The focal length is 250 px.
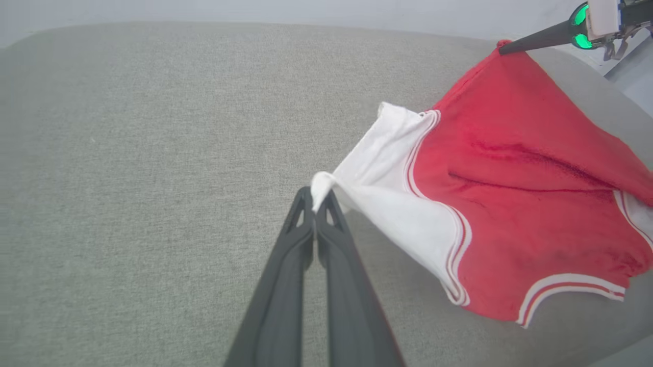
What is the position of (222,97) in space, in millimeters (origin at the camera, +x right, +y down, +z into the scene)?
(-111, -85, 266)

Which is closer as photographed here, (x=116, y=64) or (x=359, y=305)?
(x=359, y=305)

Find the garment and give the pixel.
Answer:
(509,204)

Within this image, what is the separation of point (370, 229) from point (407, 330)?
0.080m

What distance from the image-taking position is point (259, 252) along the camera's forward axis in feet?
0.620

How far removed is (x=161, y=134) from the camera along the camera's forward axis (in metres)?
0.228

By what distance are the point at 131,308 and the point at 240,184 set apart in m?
0.113

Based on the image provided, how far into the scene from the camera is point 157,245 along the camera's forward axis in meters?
0.180

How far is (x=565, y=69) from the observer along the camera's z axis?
468mm

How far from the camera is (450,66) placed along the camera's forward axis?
373mm

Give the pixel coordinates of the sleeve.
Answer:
[387, 184]

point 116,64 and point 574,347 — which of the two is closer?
point 574,347

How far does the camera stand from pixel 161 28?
34.3cm

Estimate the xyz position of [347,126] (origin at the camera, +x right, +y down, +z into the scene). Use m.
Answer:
(0.023, -0.053, 0.265)

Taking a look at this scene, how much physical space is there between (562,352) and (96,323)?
1.168 feet

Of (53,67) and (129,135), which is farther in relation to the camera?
(53,67)

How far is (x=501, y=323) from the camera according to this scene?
7.69 inches

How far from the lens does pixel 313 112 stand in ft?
0.887

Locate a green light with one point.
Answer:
(581, 16)

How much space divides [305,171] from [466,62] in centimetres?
34.1

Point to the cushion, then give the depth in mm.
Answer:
[153,178], 205 mm
